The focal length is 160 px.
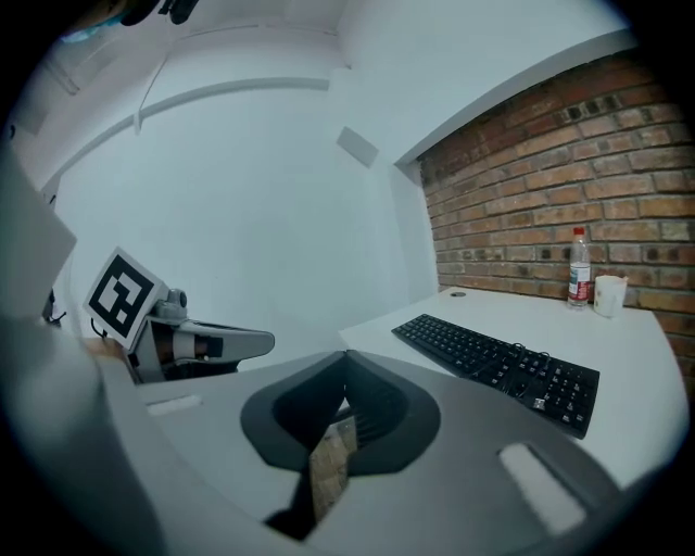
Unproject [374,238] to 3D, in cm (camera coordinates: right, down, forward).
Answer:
(14.2, -18.6, 84.7)

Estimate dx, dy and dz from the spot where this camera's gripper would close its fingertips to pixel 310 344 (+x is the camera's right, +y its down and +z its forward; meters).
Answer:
(-0.176, 0.300, 0.662)

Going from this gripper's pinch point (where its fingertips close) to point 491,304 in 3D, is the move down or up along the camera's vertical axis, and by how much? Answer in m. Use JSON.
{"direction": "down", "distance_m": 0.052}

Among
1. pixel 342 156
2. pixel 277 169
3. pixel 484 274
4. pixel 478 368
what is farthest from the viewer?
pixel 342 156

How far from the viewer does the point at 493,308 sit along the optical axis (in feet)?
1.37

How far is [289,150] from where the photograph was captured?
0.69 meters

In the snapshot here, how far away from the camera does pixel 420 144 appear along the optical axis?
1.860 ft

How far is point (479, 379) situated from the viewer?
191 mm

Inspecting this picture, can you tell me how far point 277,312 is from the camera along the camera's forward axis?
2.346 ft

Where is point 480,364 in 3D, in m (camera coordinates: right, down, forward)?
(0.231, 0.157, 0.217)

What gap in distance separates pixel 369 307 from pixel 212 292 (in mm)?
770

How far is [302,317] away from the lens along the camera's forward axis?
753 mm

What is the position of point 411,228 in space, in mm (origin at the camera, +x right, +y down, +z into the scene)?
(311, -219, 756)

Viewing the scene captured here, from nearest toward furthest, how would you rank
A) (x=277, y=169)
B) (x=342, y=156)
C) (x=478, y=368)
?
(x=478, y=368) < (x=277, y=169) < (x=342, y=156)

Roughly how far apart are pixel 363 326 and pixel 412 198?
655 mm

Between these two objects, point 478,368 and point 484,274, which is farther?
point 484,274

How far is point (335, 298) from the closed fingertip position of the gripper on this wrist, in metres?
0.70

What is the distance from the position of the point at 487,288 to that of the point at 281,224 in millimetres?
931

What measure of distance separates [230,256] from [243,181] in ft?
1.17

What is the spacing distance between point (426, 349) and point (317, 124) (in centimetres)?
112.1

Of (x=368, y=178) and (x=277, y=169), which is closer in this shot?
(x=277, y=169)

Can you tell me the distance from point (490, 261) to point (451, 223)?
0.24m

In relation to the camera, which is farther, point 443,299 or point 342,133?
point 342,133

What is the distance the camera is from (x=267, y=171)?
26.31 inches

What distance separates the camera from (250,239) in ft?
2.18

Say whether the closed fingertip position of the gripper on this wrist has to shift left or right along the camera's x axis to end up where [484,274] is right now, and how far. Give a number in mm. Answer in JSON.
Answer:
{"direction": "right", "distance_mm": 572}

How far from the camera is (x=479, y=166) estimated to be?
46.8cm
